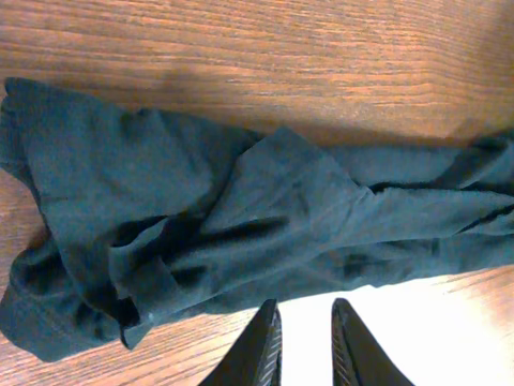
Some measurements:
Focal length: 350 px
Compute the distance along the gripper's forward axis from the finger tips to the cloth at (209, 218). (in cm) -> 9.5 cm
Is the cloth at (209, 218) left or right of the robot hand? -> left
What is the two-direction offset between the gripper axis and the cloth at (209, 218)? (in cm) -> left: 5.4 cm, down: 2.4 cm
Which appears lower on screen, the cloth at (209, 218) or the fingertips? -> the fingertips
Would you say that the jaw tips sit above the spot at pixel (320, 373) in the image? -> yes
